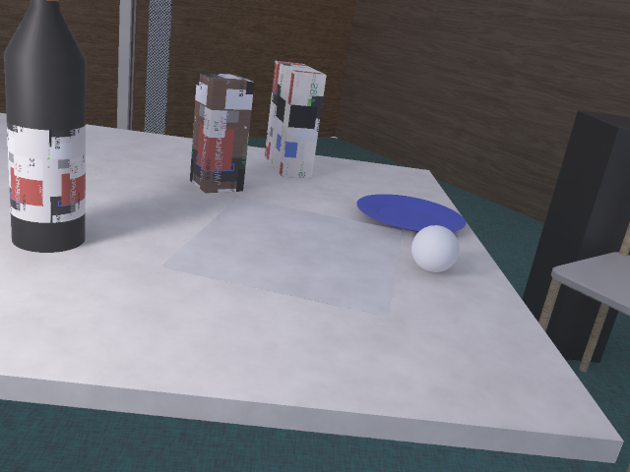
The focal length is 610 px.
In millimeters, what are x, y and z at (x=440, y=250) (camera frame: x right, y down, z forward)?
(172, 20, 837)

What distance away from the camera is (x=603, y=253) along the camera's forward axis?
83.41 inches

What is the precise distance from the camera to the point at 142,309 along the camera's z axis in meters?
0.666

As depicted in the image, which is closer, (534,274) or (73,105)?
(73,105)

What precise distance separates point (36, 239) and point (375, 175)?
76.4 cm

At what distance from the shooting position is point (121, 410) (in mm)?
548

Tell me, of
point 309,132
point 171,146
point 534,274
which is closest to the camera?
point 309,132

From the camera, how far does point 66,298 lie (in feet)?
2.180

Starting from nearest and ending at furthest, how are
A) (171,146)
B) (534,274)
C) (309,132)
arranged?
1. (309,132)
2. (171,146)
3. (534,274)

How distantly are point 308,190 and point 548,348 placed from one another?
0.576 meters

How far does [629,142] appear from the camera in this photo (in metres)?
1.977

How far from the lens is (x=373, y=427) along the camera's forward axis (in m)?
0.559

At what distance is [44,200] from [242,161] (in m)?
0.404

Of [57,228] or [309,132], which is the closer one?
[57,228]

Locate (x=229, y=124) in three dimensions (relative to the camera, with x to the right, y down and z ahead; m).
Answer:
(-0.144, -0.189, 1.036)

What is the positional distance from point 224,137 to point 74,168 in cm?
33.8

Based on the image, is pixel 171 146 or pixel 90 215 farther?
pixel 171 146

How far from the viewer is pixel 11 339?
22.80 inches

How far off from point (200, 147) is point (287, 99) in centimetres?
22.5

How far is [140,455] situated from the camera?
1519 millimetres

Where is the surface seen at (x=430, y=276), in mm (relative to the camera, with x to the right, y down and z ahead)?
(163, 57, 860)

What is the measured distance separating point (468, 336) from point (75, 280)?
1.505 feet

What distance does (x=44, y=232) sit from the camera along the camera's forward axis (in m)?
0.750
